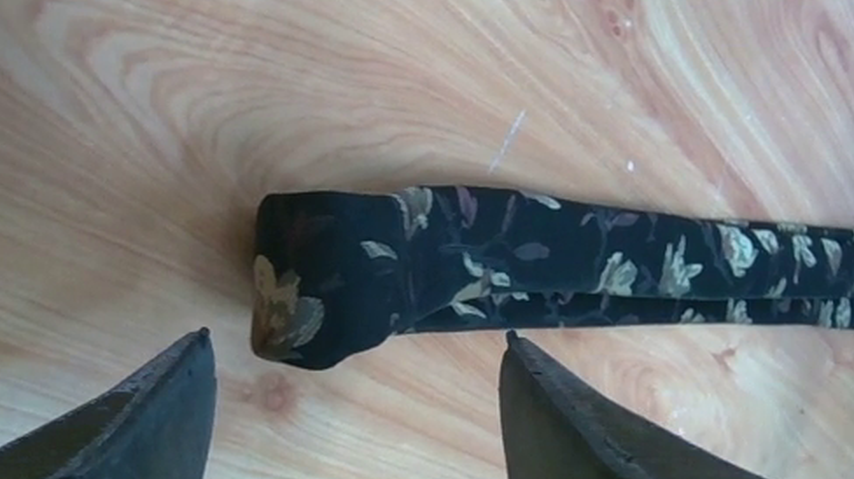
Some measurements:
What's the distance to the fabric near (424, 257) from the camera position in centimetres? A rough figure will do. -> 19
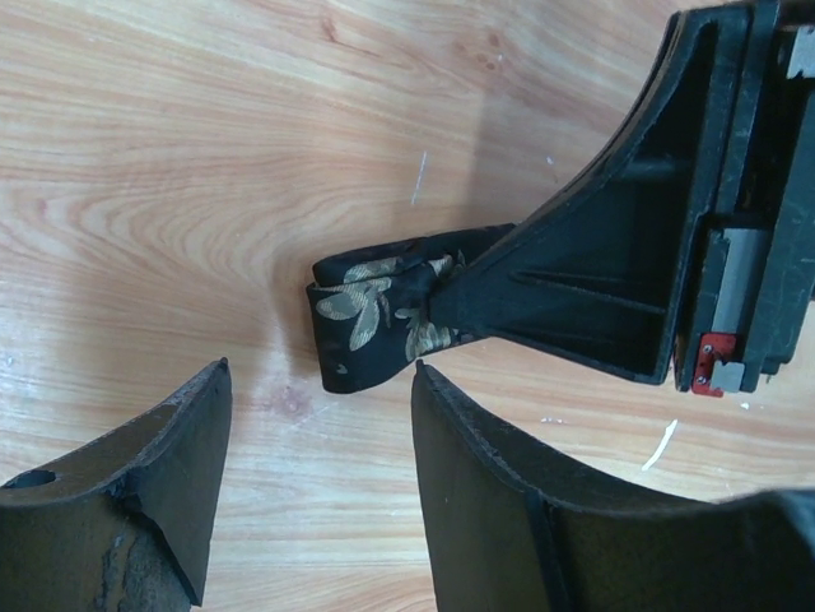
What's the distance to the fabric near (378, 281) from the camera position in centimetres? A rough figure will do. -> 18
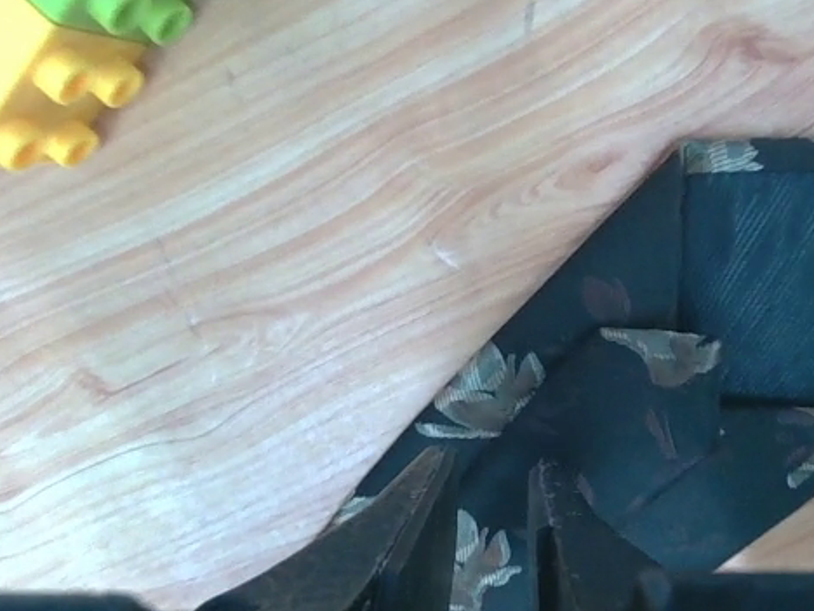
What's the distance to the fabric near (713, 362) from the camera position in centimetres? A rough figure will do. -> 16
